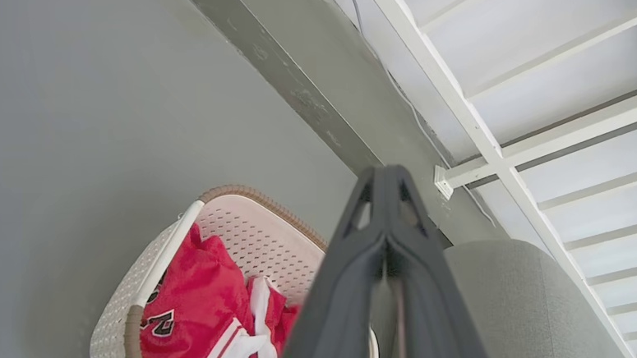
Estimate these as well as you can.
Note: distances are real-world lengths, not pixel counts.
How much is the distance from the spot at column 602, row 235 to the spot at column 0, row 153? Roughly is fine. About 1277 millimetres
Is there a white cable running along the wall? Yes, there is
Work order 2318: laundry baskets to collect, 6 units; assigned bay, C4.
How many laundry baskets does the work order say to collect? 6 units
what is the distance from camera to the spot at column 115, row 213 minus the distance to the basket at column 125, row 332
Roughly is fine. About 163 millimetres
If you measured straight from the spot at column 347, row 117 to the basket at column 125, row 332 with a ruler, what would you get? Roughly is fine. About 565 millimetres
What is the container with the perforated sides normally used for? Holding laundry
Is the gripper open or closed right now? The gripper looks closed, with its fingers together at the tip.
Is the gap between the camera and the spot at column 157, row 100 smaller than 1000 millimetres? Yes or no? Yes
